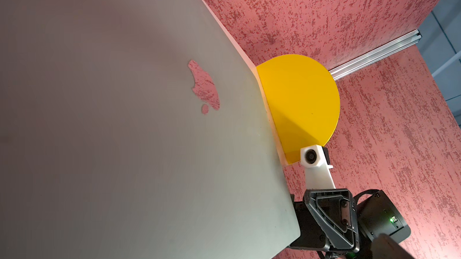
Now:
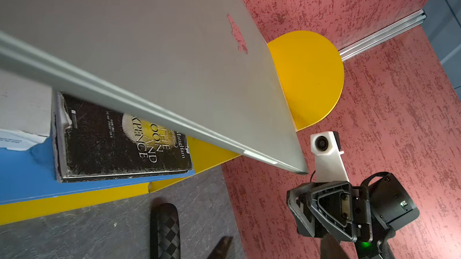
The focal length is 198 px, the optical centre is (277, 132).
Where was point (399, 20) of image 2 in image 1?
[394, 40]
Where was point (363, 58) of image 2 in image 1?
[358, 77]
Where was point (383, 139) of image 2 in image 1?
[379, 162]
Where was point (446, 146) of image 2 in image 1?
[444, 170]
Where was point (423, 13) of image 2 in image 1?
[419, 33]
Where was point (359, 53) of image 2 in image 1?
[354, 71]
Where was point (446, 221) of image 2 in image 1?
[445, 251]
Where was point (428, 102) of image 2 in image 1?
[425, 124]
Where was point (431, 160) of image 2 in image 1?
[429, 184]
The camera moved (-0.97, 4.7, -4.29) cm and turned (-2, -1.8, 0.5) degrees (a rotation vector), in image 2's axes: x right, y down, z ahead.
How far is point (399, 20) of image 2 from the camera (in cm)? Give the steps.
In image 1: (394, 40)
Lens distortion: small, but non-square pixels can throw off triangulation
Estimated depth ≈ 72.7 cm
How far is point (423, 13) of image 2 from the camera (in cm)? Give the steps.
In image 1: (419, 33)
Lens distortion: small, but non-square pixels can throw off triangulation
Estimated depth ≈ 71.3 cm
